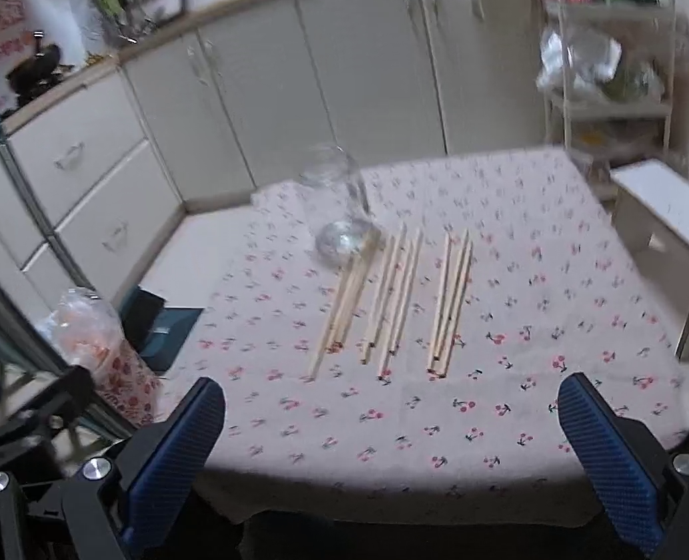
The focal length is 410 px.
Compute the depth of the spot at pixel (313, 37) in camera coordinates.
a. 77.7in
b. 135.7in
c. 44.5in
c
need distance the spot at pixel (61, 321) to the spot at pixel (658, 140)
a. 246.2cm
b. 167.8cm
b
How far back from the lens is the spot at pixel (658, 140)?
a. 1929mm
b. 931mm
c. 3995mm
b
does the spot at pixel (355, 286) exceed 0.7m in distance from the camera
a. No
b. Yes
a
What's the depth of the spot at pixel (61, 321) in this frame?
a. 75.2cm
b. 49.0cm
a
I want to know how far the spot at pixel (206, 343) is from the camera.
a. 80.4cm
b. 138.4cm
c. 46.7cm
c
